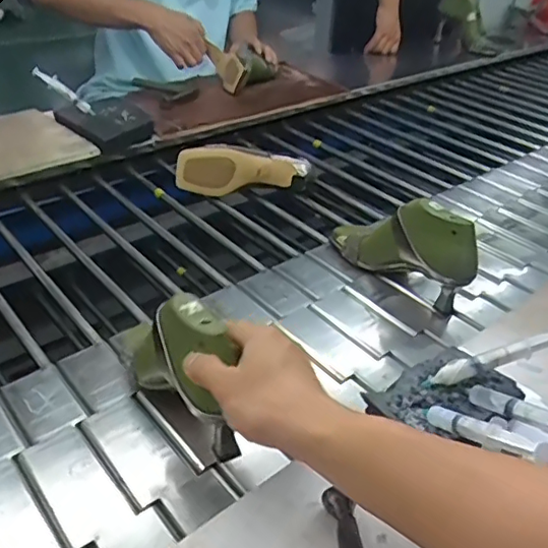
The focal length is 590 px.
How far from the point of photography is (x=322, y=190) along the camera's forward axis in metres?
1.04

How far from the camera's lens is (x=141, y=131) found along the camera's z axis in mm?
1084

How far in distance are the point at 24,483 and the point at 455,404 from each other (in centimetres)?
39.8

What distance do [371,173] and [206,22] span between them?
0.83 metres

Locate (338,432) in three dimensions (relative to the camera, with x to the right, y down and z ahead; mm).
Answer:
(42, 105, 390)

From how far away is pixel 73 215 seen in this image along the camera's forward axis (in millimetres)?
1030

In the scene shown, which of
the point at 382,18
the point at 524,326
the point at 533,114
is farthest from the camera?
the point at 382,18

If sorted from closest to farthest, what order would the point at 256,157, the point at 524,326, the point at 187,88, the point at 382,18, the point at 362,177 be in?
the point at 524,326, the point at 256,157, the point at 362,177, the point at 187,88, the point at 382,18

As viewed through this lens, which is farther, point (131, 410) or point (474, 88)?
point (474, 88)

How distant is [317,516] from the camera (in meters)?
0.46

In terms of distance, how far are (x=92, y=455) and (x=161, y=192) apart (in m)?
0.54

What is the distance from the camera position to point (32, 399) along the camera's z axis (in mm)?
618

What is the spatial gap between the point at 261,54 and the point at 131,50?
343mm

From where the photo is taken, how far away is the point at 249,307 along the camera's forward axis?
772 millimetres

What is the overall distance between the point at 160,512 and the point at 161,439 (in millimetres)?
82

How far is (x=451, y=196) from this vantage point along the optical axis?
1.07 m

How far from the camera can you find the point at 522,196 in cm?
108.3

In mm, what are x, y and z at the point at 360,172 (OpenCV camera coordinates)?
(167, -197, 1142)

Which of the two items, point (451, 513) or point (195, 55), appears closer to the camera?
point (451, 513)

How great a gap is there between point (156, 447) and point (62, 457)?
0.286 feet

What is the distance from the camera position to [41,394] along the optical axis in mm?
624

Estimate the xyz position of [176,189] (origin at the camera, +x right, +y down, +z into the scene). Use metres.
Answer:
(-0.167, -0.144, 1.011)

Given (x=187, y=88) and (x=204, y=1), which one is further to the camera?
(x=204, y=1)
